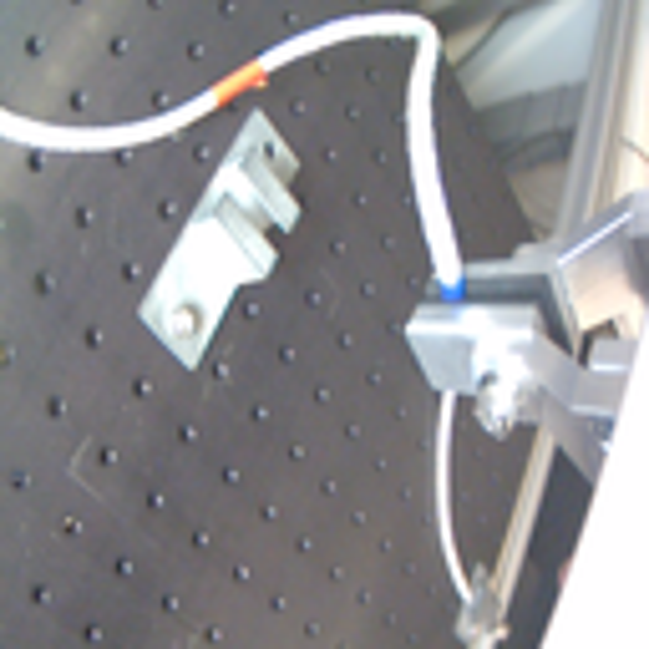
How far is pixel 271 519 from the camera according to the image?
23.9cm

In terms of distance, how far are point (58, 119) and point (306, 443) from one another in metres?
0.155

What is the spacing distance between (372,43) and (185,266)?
148mm

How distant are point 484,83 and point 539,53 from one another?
16.2 cm

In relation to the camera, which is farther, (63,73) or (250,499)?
(250,499)

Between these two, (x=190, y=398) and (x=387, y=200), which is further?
(x=387, y=200)

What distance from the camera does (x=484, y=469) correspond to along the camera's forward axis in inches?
13.39

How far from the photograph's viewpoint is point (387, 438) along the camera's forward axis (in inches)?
11.23

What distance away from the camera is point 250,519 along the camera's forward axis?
9.18 inches

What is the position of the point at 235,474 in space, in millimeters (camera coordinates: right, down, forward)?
(-37, 50, 229)

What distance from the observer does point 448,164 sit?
1.048ft

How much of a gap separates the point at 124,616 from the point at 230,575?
50mm

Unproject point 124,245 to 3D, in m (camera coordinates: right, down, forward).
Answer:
(-0.077, -0.023, 0.200)

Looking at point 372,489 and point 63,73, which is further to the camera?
point 372,489

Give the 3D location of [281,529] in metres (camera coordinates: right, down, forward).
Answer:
(-0.018, 0.073, 0.243)

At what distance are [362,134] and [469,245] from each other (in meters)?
0.098

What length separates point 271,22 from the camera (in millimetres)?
241

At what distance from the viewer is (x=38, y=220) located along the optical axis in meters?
0.179

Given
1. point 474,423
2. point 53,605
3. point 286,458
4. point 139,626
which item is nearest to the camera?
point 53,605

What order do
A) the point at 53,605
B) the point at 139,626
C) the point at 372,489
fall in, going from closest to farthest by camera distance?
the point at 53,605, the point at 139,626, the point at 372,489

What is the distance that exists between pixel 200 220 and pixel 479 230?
201mm

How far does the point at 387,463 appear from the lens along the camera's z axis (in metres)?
0.285

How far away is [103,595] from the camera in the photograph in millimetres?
191
